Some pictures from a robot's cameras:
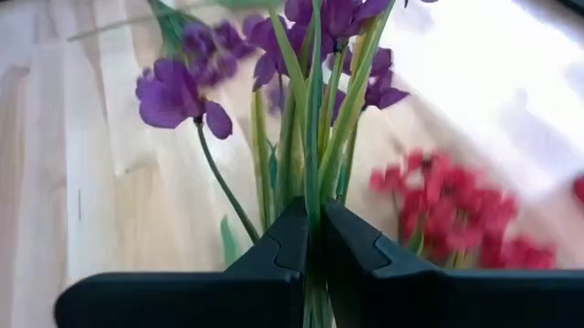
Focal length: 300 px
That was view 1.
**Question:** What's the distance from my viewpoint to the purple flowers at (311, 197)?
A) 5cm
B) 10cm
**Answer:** B

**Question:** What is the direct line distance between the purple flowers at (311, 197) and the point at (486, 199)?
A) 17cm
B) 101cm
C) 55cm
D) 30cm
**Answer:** A

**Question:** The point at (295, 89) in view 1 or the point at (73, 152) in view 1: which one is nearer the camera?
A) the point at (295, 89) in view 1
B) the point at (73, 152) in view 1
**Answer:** A

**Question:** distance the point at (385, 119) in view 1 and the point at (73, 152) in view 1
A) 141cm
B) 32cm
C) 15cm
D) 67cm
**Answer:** B

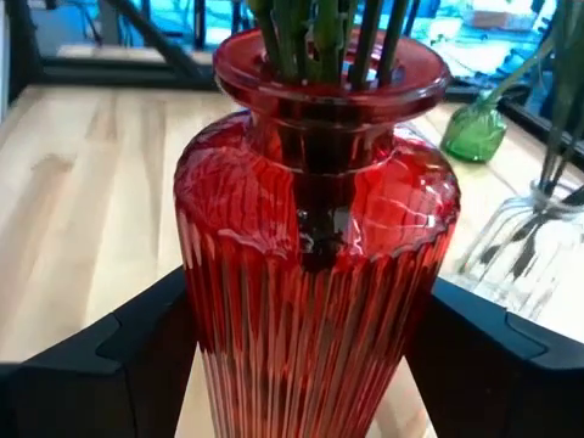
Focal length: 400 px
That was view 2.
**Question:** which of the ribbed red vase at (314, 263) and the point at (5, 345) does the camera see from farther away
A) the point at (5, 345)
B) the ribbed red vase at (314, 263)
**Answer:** A

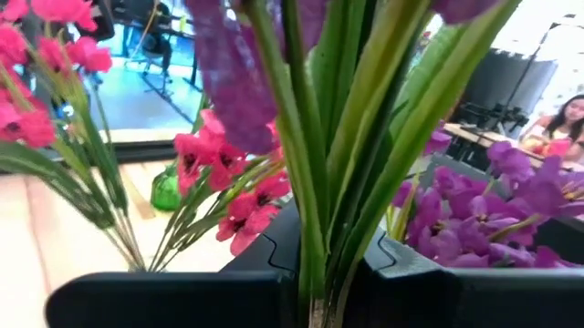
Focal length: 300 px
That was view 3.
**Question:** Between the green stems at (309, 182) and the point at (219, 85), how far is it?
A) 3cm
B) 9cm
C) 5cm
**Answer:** A

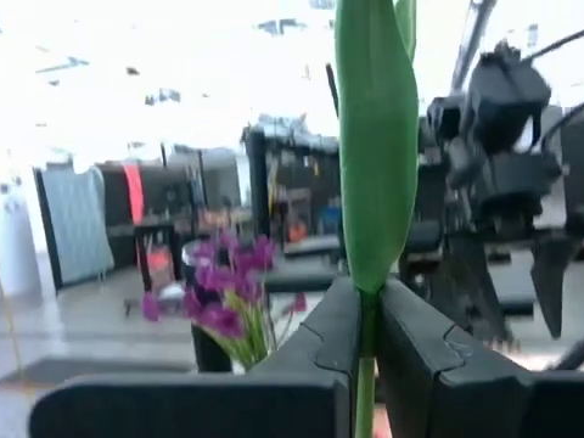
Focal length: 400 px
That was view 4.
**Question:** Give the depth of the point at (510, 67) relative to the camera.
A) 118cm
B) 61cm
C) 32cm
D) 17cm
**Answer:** C

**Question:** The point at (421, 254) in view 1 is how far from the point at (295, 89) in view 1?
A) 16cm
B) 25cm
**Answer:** A

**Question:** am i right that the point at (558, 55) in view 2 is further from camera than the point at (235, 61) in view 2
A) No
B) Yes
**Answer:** B

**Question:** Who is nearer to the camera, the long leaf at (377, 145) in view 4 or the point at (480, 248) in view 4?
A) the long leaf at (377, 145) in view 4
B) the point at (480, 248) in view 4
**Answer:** A

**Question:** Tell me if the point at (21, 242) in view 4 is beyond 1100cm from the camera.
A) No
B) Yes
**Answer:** A

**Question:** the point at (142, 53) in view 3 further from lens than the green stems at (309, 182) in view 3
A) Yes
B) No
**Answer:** A

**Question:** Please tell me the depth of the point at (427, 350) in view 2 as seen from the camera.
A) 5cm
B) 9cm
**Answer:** B

